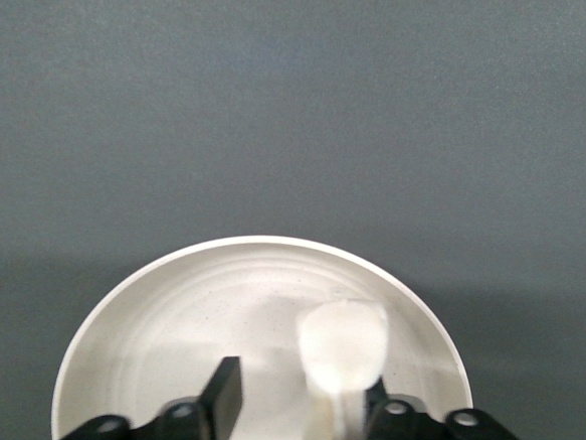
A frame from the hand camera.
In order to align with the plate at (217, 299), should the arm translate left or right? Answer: left
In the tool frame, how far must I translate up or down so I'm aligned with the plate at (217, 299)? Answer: up 0.032m
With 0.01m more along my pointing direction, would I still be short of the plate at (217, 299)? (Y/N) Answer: Y
